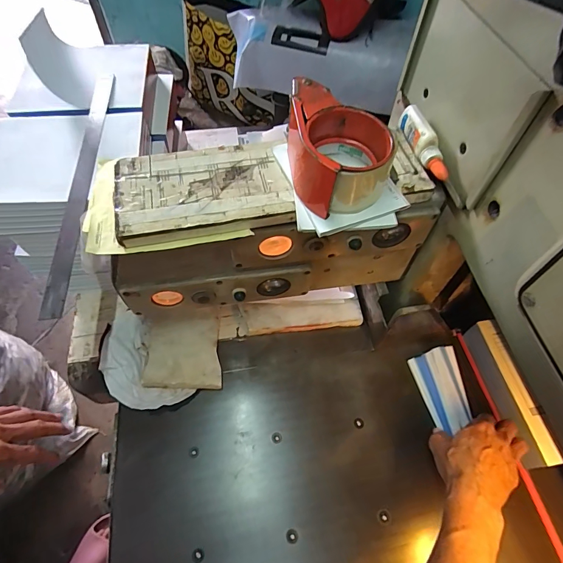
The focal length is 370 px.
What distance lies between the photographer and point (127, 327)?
23.12 inches

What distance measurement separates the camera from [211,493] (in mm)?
478

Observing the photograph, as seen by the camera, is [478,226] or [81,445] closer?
[478,226]

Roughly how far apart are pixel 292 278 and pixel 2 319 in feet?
5.594

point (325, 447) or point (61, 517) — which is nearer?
point (325, 447)

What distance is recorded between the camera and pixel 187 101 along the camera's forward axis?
4.295ft

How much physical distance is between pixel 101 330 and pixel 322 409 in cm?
37.3

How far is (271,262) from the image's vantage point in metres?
0.437

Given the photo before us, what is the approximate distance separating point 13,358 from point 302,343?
1051 mm

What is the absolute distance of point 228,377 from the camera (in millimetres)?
567

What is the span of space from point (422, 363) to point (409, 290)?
12.2 cm

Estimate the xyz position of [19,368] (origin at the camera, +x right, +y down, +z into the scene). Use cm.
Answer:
(-82.2, 27.4, 115.6)

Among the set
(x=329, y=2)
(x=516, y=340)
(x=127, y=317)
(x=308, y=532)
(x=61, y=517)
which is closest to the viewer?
(x=516, y=340)

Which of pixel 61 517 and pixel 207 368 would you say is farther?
pixel 61 517

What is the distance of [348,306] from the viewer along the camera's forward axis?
0.613 m

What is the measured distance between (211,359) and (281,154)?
12.46 inches

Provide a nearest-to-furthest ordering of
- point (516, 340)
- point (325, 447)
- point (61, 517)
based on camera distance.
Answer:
point (516, 340) < point (325, 447) < point (61, 517)

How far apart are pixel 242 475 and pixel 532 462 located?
1.259ft

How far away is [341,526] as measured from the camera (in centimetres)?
46.2

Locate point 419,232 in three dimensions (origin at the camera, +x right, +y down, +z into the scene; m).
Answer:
(0.163, -0.058, 0.433)

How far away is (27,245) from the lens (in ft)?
1.703

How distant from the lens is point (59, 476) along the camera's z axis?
4.188 feet

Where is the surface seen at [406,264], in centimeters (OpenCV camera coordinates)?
(17.3, -2.4, 50.9)
